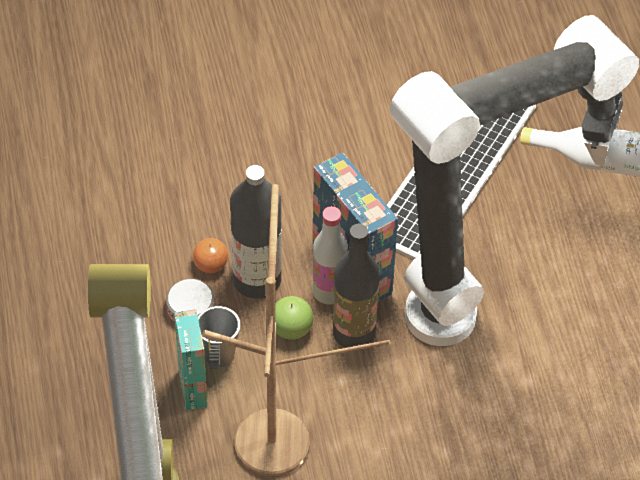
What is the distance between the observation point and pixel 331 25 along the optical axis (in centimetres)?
404.6

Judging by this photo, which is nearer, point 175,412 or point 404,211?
point 175,412

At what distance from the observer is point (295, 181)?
3.817m

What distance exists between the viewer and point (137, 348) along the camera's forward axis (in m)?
2.738

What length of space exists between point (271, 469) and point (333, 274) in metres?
0.370

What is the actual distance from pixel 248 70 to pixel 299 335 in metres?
0.644

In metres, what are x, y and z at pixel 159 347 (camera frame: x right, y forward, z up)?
(-0.282, 3.597, -0.189)

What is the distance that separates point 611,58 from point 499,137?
0.586m

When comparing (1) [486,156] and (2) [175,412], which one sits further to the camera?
(1) [486,156]

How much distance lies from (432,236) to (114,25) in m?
0.989

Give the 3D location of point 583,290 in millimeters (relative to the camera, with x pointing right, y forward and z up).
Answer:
(474, 3681, -91)

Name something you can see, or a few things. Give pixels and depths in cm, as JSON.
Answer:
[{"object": "cup", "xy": [221, 325], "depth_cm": 356.7}]

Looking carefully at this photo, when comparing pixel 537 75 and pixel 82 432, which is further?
pixel 82 432

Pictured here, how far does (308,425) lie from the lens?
11.509ft

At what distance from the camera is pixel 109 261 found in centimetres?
370.4

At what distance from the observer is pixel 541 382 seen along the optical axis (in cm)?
356.5

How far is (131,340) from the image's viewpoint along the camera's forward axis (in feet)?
8.972

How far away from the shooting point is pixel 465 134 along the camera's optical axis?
3.121 metres
